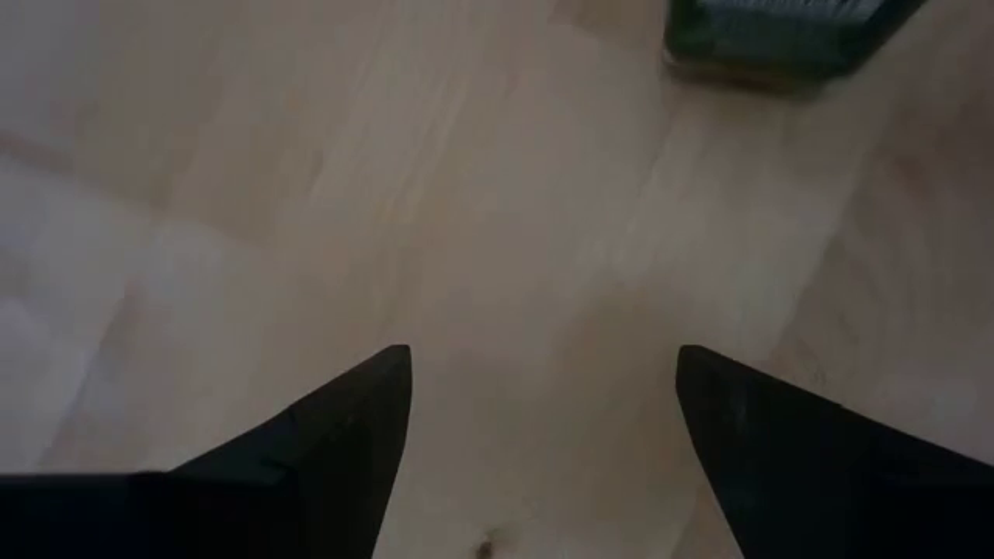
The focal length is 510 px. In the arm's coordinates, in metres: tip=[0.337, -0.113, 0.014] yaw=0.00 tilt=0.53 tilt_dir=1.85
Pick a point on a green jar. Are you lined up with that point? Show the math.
Green jar: pixel (777, 33)
Going straight down, the gripper lands at: (550, 371)
Error right in the image: about 0.050 m
Error up in the image: about 0.070 m
Image right, in the arm's axes = (cos(yaw), sin(yaw)) = (cos(0.00), sin(0.00)) = (1.000, 0.000)
Image up, in the arm's axes = (-sin(yaw), cos(yaw)) = (0.000, 1.000)
Move = error right * image right + error up * image up = 0.050 * (1.000, 0.000) + 0.070 * (0.000, 1.000) = (0.050, 0.070) m
New position = tip + move = (0.337, -0.113) + (0.050, 0.070) = (0.387, -0.043) m
Distance to move = sqrt(0.050^2 + 0.070^2) = 0.086 m
Lined up (within 0.02 m)? 0.086 >= 0.02, so no
